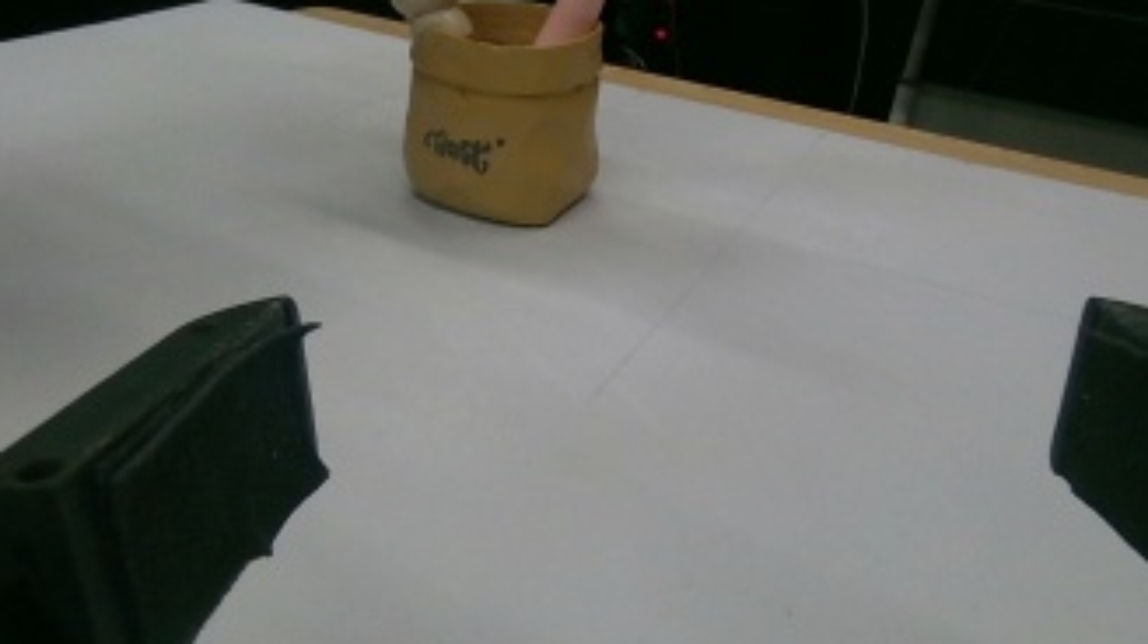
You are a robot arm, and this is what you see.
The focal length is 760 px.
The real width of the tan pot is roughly 75 mm.
